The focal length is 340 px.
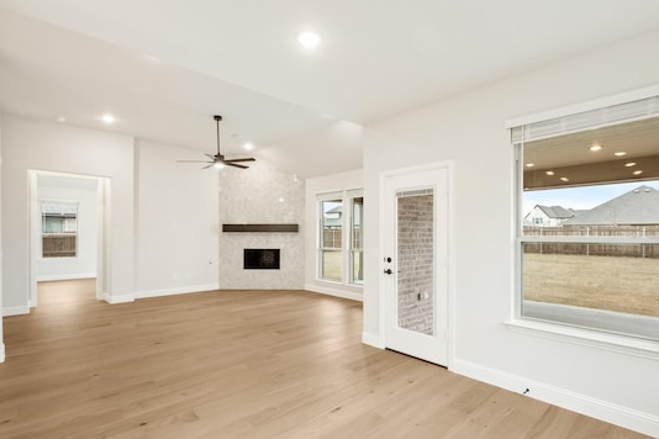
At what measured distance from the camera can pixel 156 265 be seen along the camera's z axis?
722 cm

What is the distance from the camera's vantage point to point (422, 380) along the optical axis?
307 centimetres

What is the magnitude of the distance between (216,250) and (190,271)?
778 mm

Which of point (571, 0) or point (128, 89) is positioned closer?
point (571, 0)

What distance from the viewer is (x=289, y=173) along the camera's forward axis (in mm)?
8192

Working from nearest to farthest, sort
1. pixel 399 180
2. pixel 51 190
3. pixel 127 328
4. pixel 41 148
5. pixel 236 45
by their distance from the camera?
pixel 236 45 → pixel 399 180 → pixel 127 328 → pixel 41 148 → pixel 51 190

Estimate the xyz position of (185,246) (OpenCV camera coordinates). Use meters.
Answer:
(-3.26, 0.62, 7.70)

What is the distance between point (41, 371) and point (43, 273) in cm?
772

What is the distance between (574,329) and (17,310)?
25.0 ft

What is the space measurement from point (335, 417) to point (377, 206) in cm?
240

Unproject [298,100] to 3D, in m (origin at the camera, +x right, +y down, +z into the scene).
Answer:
(-0.33, -1.24, 3.59)

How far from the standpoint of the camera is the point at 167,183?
7.44 meters

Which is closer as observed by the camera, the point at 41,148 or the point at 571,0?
the point at 571,0

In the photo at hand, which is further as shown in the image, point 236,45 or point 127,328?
point 127,328

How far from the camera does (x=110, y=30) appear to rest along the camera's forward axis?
2447 millimetres

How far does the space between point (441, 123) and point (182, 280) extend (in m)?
6.53

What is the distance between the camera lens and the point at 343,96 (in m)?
3.45

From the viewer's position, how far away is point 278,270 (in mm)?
8197

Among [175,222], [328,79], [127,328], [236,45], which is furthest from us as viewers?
[175,222]

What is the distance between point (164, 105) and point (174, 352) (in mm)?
3438

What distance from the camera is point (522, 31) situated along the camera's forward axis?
2326 millimetres

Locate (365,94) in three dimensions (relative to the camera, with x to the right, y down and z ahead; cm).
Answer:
(37, -124, 338)

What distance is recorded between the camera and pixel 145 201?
7.12m
